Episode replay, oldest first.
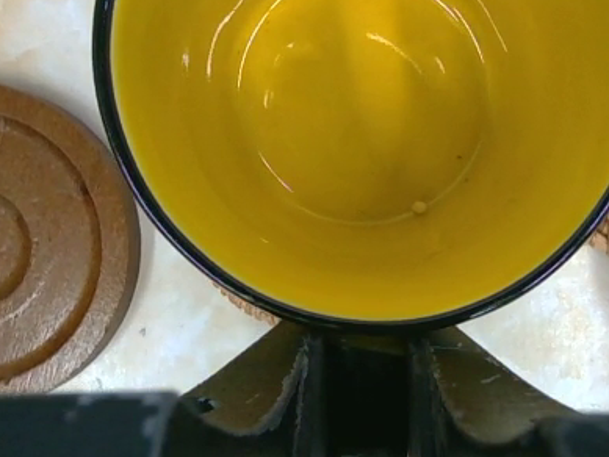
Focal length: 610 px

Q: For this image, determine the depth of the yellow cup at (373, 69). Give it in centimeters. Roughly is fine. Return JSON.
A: {"result_cm": 14}
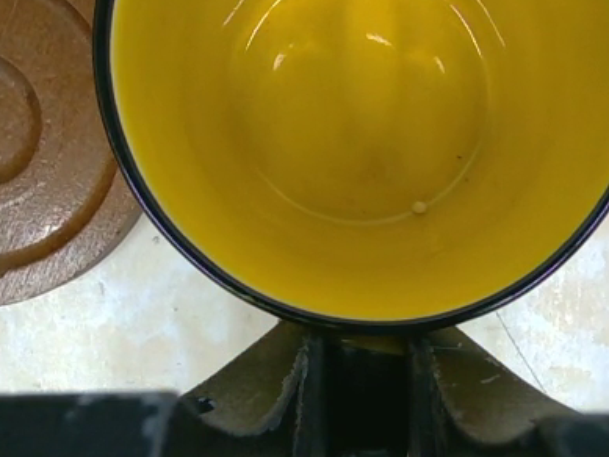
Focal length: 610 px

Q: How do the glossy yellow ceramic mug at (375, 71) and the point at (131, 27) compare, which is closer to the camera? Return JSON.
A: {"result": "point at (131, 27)"}
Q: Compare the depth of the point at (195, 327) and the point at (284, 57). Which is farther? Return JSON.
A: {"result": "point at (195, 327)"}
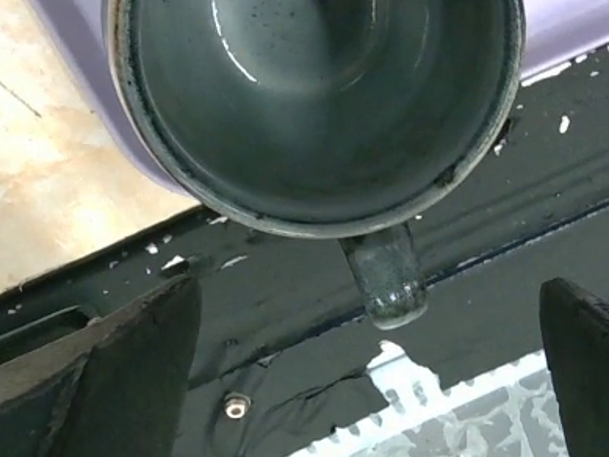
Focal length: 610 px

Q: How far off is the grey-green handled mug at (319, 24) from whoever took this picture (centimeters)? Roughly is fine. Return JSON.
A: {"result_cm": 18}
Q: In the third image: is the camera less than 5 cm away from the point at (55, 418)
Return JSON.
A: {"result": false}
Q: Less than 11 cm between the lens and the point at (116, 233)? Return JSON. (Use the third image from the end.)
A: {"result": false}
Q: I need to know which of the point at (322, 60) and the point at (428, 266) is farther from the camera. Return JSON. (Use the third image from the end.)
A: {"result": "point at (322, 60)"}
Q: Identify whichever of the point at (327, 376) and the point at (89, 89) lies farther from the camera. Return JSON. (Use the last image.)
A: {"result": "point at (327, 376)"}
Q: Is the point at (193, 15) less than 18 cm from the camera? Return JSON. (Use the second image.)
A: {"result": true}
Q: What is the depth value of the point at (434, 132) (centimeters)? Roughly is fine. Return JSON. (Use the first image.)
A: {"result_cm": 14}
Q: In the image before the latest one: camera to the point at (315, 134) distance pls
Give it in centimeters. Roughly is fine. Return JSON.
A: {"result_cm": 16}
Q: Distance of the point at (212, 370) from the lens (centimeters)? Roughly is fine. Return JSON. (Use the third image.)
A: {"result_cm": 25}
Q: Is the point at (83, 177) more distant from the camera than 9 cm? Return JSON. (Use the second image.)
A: {"result": true}
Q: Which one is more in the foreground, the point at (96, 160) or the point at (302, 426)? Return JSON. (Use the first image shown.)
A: {"result": "point at (302, 426)"}
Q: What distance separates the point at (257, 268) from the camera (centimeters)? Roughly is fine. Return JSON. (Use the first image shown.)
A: {"result_cm": 10}
